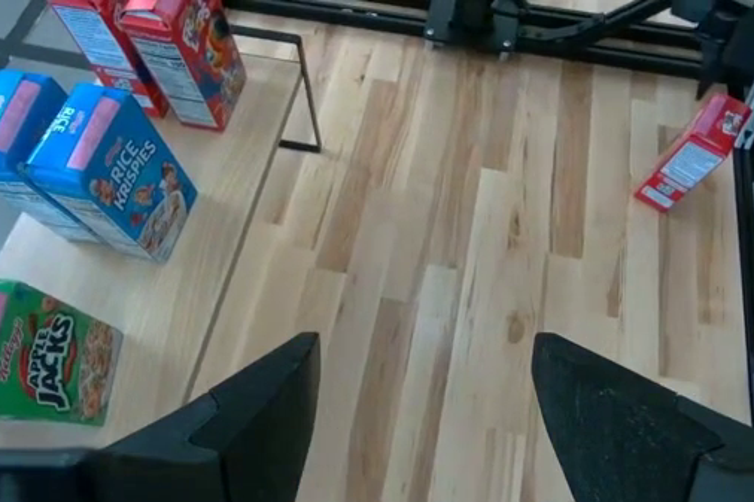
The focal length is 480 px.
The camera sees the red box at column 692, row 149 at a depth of 0.492 m.
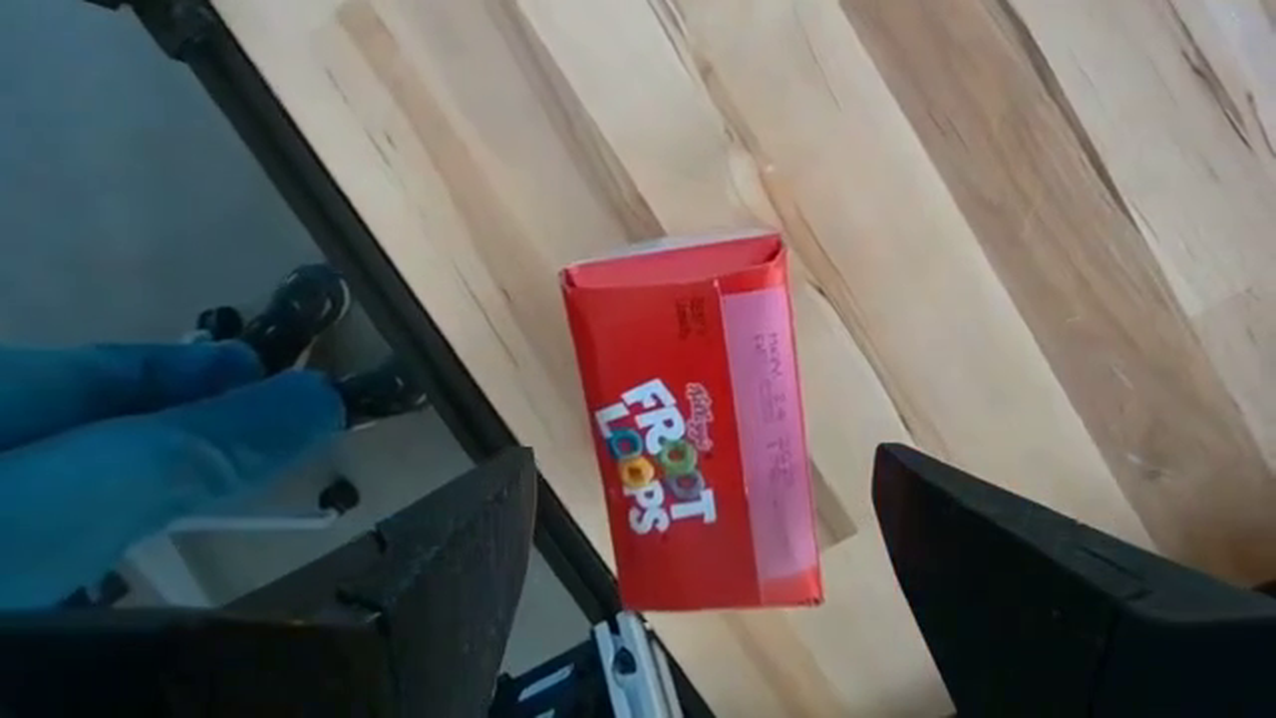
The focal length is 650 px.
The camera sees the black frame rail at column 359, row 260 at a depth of 0.255 m.
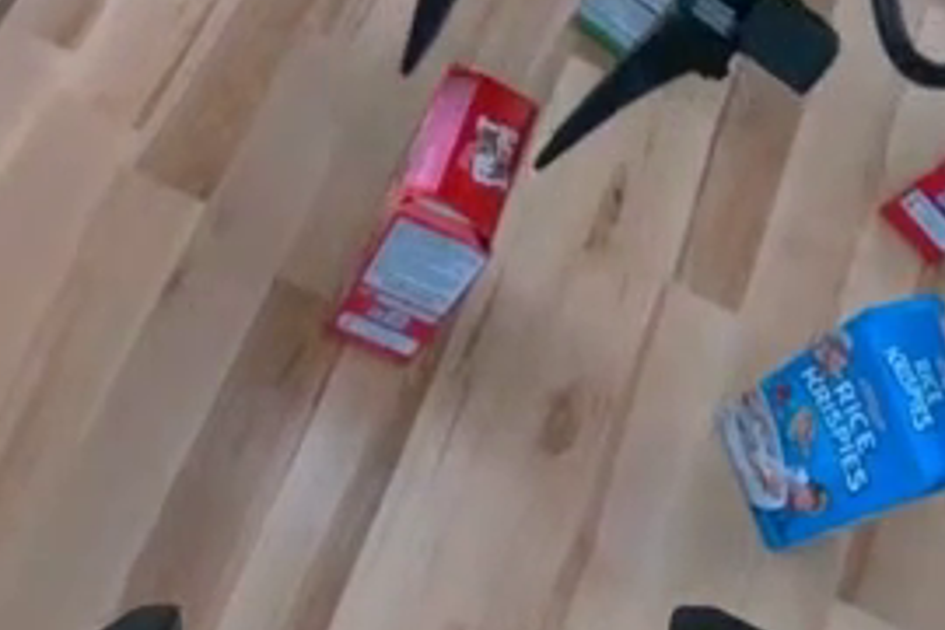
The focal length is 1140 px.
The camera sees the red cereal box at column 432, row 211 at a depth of 0.420 m.
